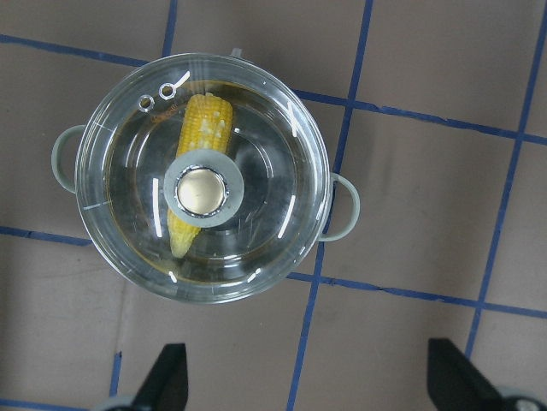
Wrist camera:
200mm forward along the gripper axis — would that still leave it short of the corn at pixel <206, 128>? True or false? true
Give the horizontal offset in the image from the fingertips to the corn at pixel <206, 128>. It's 9cm to the left.
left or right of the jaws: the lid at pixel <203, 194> Pretty sure it's left.
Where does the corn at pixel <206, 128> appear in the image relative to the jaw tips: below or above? In the image, the corn at pixel <206, 128> is above the jaw tips.
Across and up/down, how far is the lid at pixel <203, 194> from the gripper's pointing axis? Move the gripper 7cm to the left and 5cm up.
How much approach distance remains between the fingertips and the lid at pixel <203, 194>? About 17cm, forward only.
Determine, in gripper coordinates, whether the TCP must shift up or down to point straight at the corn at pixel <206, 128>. It's up.
